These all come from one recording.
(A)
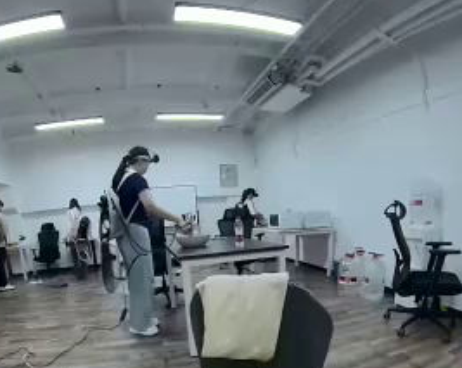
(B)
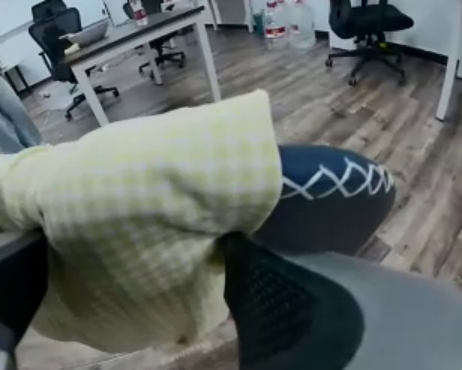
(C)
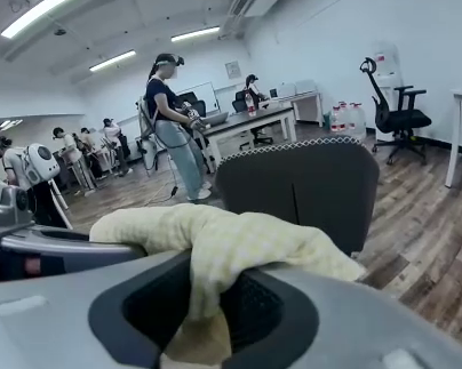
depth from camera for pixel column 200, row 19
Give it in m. 3.16 meters
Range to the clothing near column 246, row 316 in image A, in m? 0.56 meters
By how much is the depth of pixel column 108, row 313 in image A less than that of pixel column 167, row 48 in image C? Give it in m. 1.53 meters
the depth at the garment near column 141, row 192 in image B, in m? 0.07 meters
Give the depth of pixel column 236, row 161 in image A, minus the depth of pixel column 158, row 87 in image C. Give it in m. 4.82 meters
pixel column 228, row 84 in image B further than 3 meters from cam Nope
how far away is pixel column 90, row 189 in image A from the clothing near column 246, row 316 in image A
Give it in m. 5.30 meters
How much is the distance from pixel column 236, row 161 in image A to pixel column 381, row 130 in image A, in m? 3.49 meters
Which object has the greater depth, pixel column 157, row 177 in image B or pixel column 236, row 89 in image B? Pixel column 236, row 89 in image B
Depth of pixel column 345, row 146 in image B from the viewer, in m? 1.19 meters
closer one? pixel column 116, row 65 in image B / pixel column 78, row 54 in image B Pixel column 78, row 54 in image B
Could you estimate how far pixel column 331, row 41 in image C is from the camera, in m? 2.08 meters
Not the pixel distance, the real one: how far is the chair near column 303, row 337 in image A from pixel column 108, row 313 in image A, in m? 2.45 meters
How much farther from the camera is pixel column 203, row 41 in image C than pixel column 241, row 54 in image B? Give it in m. 1.75 meters
